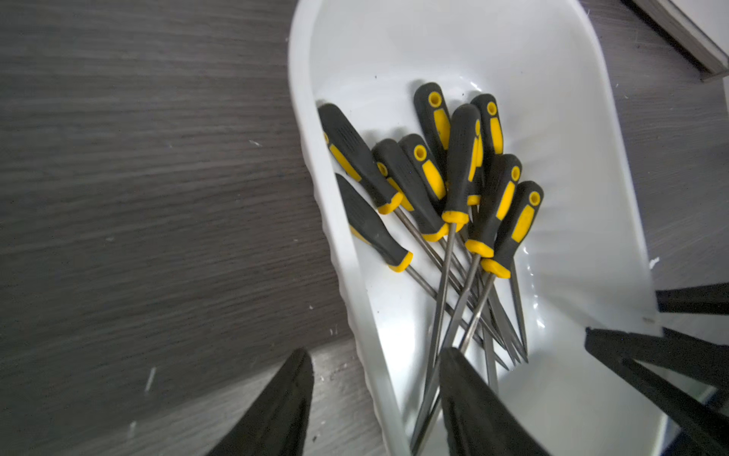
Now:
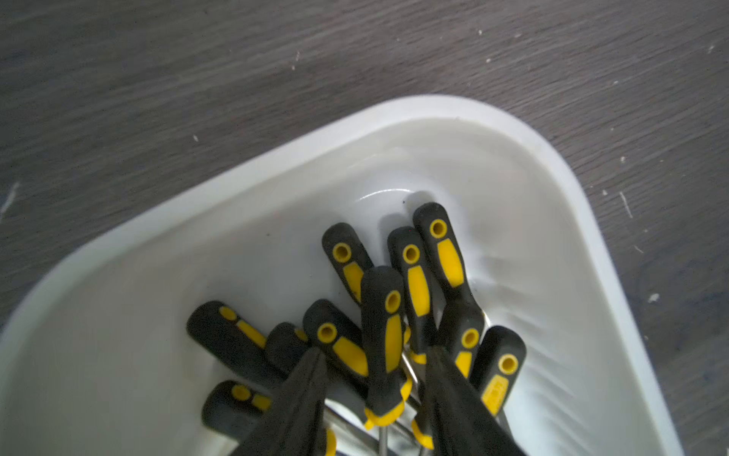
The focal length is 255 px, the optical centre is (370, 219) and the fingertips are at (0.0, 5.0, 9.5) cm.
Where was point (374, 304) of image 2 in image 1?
[467, 126]
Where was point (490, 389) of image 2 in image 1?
[523, 214]
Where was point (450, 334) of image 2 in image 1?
[503, 165]
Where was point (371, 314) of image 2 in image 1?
[465, 132]
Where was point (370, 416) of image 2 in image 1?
[448, 215]
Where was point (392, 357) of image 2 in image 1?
[472, 169]
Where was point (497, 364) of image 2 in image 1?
[527, 197]
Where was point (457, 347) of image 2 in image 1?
[508, 174]
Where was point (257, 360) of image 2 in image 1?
[368, 157]
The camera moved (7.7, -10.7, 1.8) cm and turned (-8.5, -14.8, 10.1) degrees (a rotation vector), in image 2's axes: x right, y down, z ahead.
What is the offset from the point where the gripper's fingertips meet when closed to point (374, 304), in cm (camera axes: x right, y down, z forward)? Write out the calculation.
In image 1: (467, 126)
Lens distortion: small
Corrected for the turn = (467, 126) rotated by (8.5, 14.8, -10.1) degrees = (538, 36)
Shift in y = 36 - 304 = -268 px
Pixels from centre = 36 - 219 = -183 px
Depth = (focal length * move down - pixels from centre * move ahead) / shift = (255 * (-10.7) - (-183) * 1.8) / (-268) = (-2728.5 - (-329.4)) / (-268) = -2399.1 / (-268) = 9.0 cm
Right of the camera ~ 0.1 cm
Down from the camera ~ 2.8 cm
From the fingertips = (right, down, depth) - fingertips = (0.1, 2.8, 9.0) - (0.0, 5.0, 9.5) = (0.1, -2.2, -0.5) cm
Would the fingertips close on that exact spot? no
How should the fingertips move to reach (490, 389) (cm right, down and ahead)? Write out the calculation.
In image 1: (523, 214)
Lens distortion: small
Corrected for the turn = (523, 214) rotated by (8.5, 14.8, -10.1) degrees = (629, 129)
Shift in y = 129 - 389 = -260 px
Pixels from centre = 129 - 219 = -90 px
Depth = (focal length * move down - pixels from centre * move ahead) / shift = (255 * (-10.7) - (-90) * 1.8) / (-260) = (-2728.5 - (-162)) / (-260) = -2566.5 / (-260) = 9.9 cm
Right of the camera ~ 4.6 cm
Down from the camera ~ 6.2 cm
From the fingertips = (right, down, depth) - fingertips = (4.6, 6.2, 9.9) - (0.0, 5.0, 9.5) = (4.6, 1.2, 0.4) cm
Would the fingertips close on that exact spot? maybe
